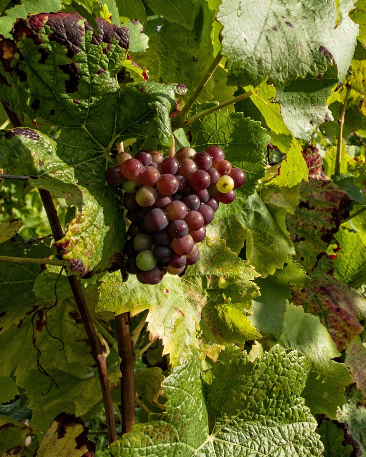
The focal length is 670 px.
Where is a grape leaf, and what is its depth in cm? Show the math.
Position in the image: (192, 303)
Edge pixels: (96, 309), (256, 295)
Apparent size = √((256 - 96)² + (309 - 295)²) = 161 px
Actual size ≈ 9.5 cm
Distance from the camera = focal length · actual size / apparent size = 670 · 9.5 / 161 = 39.5 cm
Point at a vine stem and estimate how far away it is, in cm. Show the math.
Position in the image: (86, 320)
Edge pixels: (45, 190), (115, 439)
Apparent size = √((115 - 45)² + (439 - 190)²) = 259 px
Actual size ≈ 15.8 cm
Distance from the camera = focal length · actual size / apparent size = 670 · 15.8 / 259 = 40.9 cm
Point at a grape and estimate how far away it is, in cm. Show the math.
Position in the image: (151, 276)
Edge pixels: (137, 278), (164, 272)
Apparent size = √((164 - 137)² + (278 - 272)²) = 28 px
Actual size ≈ 1.4 cm
Distance from the camera = focal length · actual size / apparent size = 670 · 1.4 / 28 = 33.5 cm
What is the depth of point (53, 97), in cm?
34.2
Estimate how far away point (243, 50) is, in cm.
32.6
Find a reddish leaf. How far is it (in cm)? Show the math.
Position in the image: (316, 219)
Edge pixels: (302, 265), (328, 180)
Apparent size = √((328 - 302)² + (265 - 180)²) = 89 px
Actual size ≈ 6.8 cm
Distance from the camera = focal length · actual size / apparent size = 670 · 6.8 / 89 = 51.2 cm
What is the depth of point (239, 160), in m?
0.39
